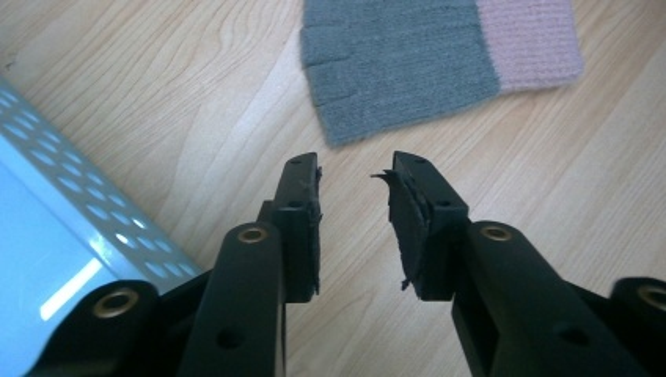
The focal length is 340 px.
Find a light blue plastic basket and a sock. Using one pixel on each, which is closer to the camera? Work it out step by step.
Light blue plastic basket: at (104, 234), depth ≈ 10.3 cm
Sock: at (407, 60), depth ≈ 18.9 cm
Depths: 10.3 < 18.9
Closer to the camera: light blue plastic basket
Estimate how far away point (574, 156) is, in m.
0.19
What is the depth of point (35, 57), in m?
0.19
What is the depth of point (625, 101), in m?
0.20
